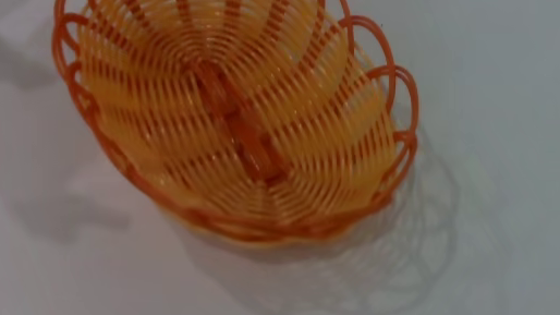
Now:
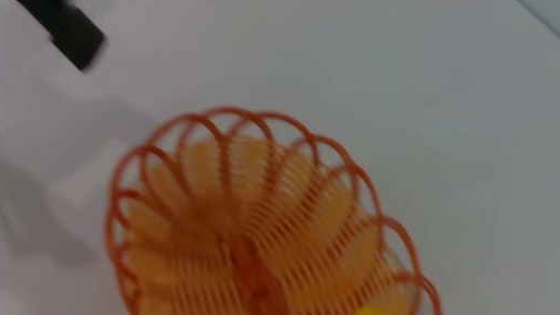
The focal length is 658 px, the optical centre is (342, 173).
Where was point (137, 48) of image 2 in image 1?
out of view
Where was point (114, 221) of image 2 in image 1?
[62, 42]
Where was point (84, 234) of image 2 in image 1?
[42, 78]
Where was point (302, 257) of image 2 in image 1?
[273, 76]
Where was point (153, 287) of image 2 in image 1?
[114, 108]
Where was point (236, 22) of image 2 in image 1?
out of view
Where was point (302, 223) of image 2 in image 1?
[270, 44]
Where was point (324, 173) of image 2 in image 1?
out of view
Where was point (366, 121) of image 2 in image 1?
out of view
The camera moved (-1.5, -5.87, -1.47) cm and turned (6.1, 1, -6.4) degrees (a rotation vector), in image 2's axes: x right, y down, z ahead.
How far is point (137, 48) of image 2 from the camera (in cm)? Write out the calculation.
In image 1: out of view, so can't triangulate
Depth ≈ 43.6 cm
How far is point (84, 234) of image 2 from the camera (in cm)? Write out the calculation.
In image 1: (42, 78)
Lens distortion: small
Corrected for the turn = (42, 78) rotated by (-6.1, -1, 6.4) degrees = (40, 115)
Shift in y = 115 - 234 = -119 px
Pixels from centre = 115 - 173 = -58 px
Depth = (focal length · move down - pixels from centre · move ahead) / shift = (658 · (-5.87) - (-58) · (-1.47)) / (-119) = (-3862.46 - 85.26) / (-119) = -3947.72 / (-119) = 33.2 cm
